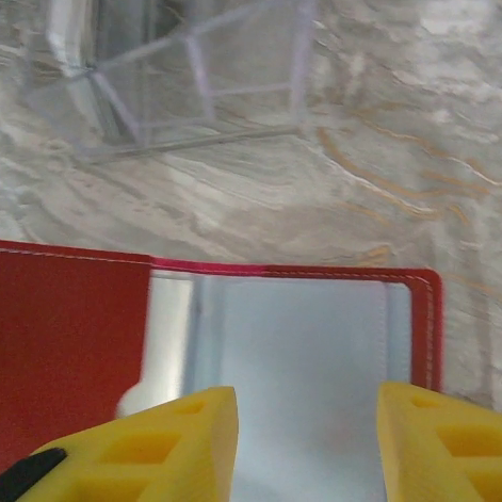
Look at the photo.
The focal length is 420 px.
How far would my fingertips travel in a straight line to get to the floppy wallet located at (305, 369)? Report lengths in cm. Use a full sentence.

From the fingertips, the distance to the floppy wallet located at (305, 369) comes to 4.4cm.

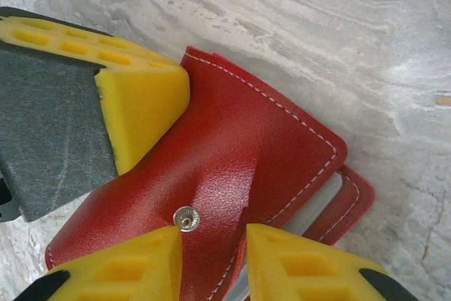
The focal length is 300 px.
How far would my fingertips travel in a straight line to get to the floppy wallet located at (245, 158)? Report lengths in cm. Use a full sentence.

From the fingertips, the distance to the floppy wallet located at (245, 158) comes to 2.7cm.

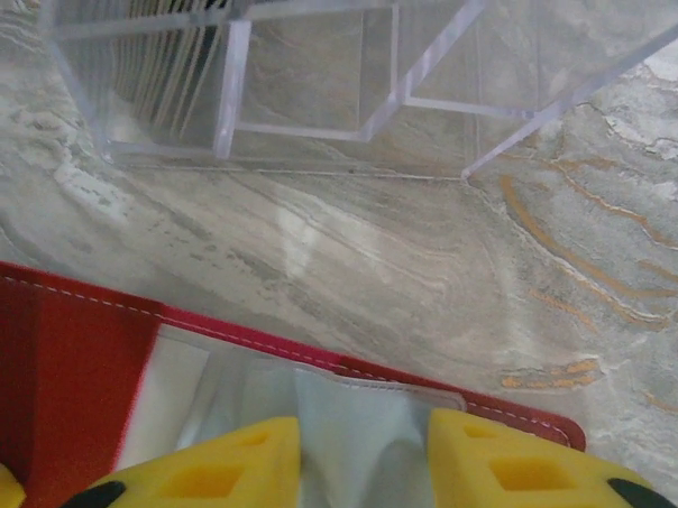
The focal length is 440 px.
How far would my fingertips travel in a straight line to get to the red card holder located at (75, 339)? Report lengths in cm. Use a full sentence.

From the fingertips, the distance to the red card holder located at (75, 339) comes to 7.1cm.

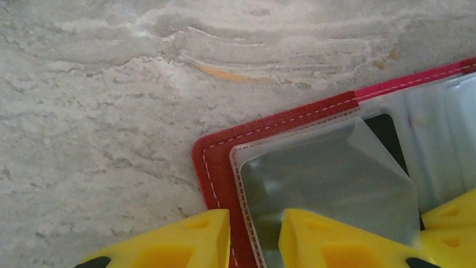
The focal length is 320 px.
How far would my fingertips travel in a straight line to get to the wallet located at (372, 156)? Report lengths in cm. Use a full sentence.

From the fingertips, the distance to the wallet located at (372, 156) comes to 4.4cm.

